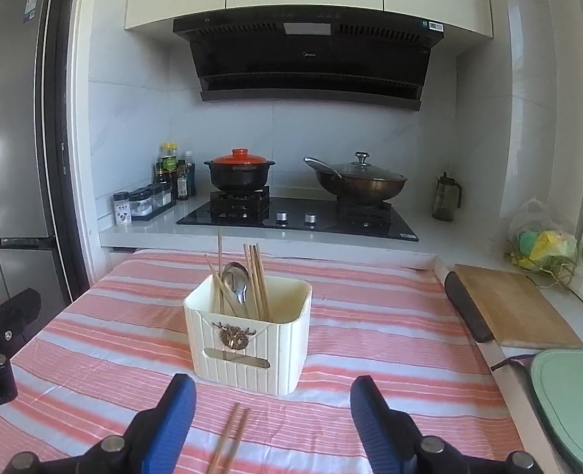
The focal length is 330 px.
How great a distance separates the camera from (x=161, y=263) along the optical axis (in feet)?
2.722

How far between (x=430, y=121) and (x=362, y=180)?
0.581m

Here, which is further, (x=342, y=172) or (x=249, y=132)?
(x=249, y=132)

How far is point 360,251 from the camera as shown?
2.849 ft

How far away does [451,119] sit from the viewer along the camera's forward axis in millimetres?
1250

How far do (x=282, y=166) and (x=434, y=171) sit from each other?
0.664 m

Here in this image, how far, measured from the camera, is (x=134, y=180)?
1.143 meters

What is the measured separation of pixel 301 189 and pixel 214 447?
120.2cm

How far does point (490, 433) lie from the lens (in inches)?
13.21

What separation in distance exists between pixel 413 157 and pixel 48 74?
4.593ft

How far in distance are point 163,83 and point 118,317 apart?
1.122 meters

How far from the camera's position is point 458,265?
716 mm

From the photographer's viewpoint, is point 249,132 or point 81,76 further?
point 249,132

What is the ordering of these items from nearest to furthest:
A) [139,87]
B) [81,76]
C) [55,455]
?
[55,455] → [81,76] → [139,87]

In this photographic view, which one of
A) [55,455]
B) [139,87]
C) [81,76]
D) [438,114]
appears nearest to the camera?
[55,455]

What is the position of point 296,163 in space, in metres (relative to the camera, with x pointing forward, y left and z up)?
(1.399, -0.022, 0.319)

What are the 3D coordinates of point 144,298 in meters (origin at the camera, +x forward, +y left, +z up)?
(0.652, 0.321, -0.128)

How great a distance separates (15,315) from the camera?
11.5 cm

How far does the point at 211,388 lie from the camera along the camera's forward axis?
421 millimetres

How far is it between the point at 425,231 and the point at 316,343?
0.687m

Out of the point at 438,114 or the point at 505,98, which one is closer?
the point at 505,98

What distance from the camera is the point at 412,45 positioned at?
3.247 ft

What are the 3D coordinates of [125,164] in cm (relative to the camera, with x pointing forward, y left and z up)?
(106.7, 59.7, 28.5)
